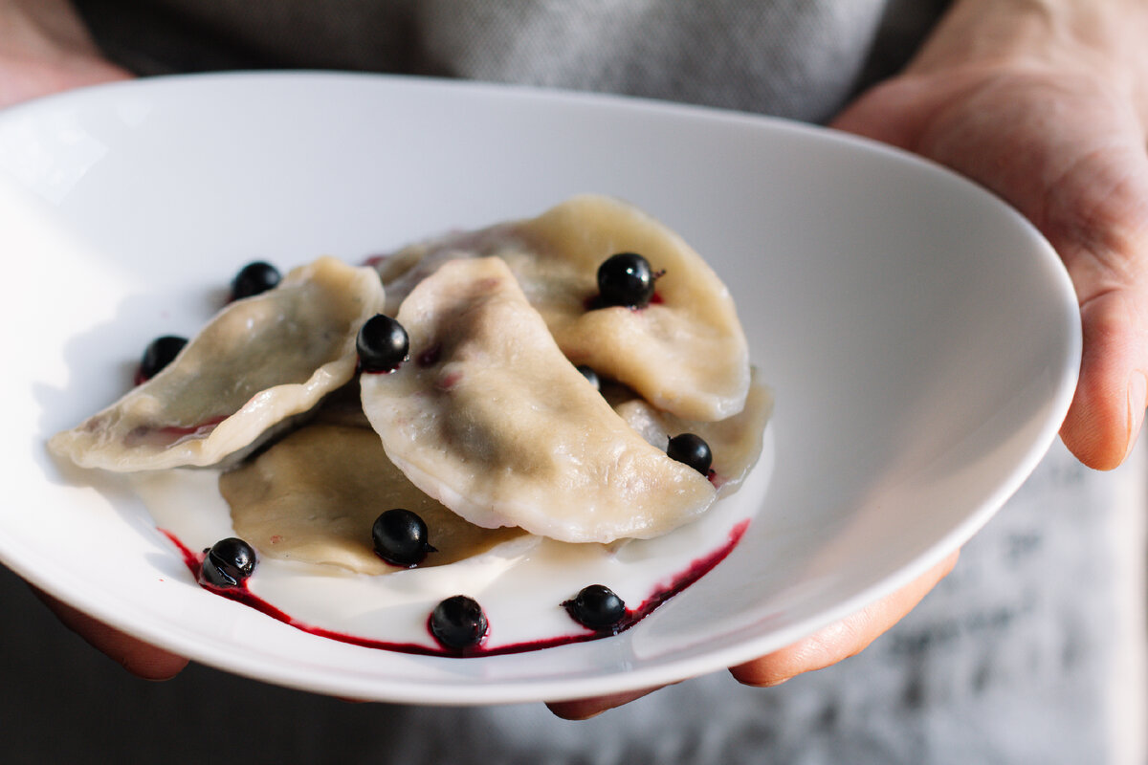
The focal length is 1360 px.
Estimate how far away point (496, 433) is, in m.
0.23
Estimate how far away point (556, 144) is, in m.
0.31
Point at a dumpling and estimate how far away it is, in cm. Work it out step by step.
Pixel: (612, 339)
Edge pixels: (408, 247), (746, 363)
Size in pixels = sqrt((746 - 408)^2 + (363 - 247)^2) = 357 px
Real size: about 7.0 cm
Distance = focal length * real size / size in pixels = 1360 * 7.0 / 357 = 26.7 cm
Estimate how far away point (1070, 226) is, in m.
0.26
